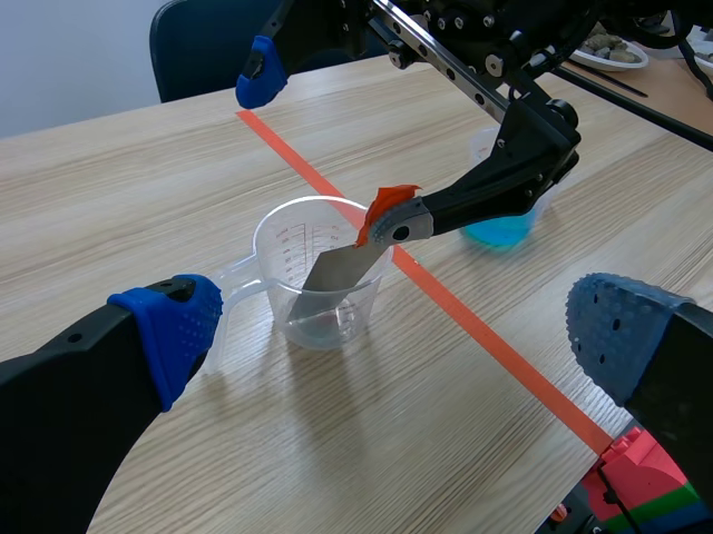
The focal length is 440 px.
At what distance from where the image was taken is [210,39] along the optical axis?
2.066ft

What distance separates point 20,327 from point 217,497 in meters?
0.203

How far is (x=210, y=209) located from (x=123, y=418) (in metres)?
0.379

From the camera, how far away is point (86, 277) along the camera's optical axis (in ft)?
1.187

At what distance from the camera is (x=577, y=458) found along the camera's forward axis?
298 millimetres

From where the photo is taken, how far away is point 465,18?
20.0cm

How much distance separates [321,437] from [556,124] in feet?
0.759

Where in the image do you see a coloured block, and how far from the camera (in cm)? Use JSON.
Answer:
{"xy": [628, 478], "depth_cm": 27.4}

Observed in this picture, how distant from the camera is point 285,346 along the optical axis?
0.337m

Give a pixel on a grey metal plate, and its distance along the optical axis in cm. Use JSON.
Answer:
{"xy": [337, 267], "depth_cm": 25.3}

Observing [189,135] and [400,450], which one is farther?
[189,135]

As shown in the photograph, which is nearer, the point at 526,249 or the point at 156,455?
the point at 156,455

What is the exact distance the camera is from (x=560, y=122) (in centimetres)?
18.1

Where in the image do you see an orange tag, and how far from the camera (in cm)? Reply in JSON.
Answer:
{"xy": [383, 206], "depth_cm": 18.5}

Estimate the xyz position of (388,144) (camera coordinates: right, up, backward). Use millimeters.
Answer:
(36, 165, -547)

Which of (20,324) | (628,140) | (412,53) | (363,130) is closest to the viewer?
(412,53)

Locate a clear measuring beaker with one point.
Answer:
(318, 283)

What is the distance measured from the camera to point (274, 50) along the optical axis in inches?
8.48

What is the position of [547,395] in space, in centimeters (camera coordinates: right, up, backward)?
(14.2, -9.1, -33.0)

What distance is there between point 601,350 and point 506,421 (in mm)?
238

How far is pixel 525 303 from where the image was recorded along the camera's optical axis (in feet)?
1.283
